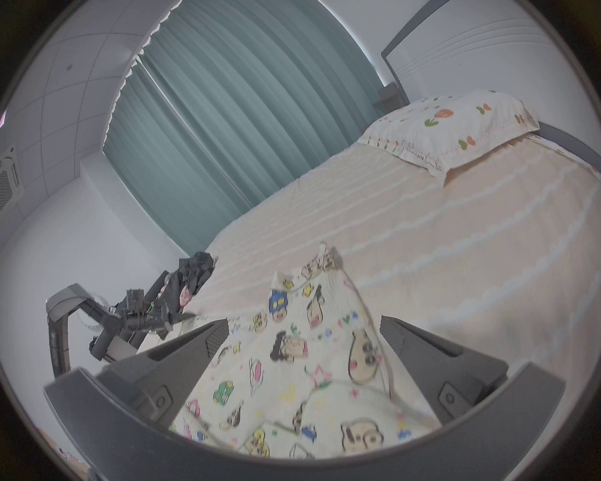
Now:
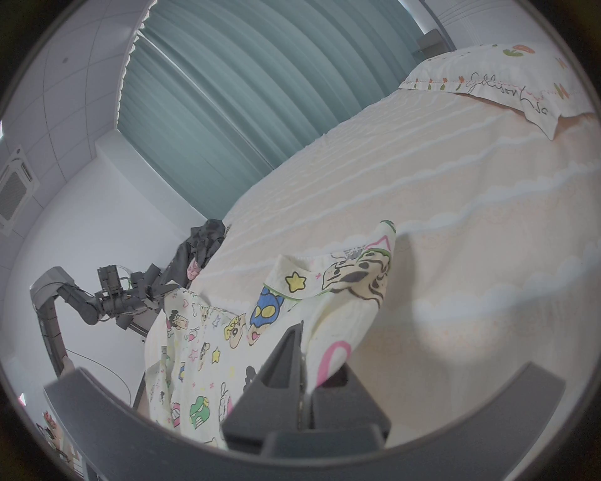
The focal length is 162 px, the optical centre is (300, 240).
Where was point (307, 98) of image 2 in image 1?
[283, 145]
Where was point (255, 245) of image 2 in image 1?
[250, 271]
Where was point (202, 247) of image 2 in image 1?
[193, 276]
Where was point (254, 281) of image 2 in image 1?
[257, 292]
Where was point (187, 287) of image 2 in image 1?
[180, 312]
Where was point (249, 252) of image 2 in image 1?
[245, 276]
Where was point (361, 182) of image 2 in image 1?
[321, 227]
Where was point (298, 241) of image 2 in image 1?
[284, 265]
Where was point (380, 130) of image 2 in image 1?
[337, 185]
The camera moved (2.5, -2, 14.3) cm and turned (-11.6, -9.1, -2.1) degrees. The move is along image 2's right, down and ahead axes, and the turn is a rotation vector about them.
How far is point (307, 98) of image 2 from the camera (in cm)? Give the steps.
In image 1: (283, 145)
Lens distortion: too large to triangulate
Estimated depth ≈ 96.2 cm
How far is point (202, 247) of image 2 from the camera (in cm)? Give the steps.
In image 1: (193, 276)
Lens distortion: too large to triangulate
Estimated depth ≈ 63.5 cm
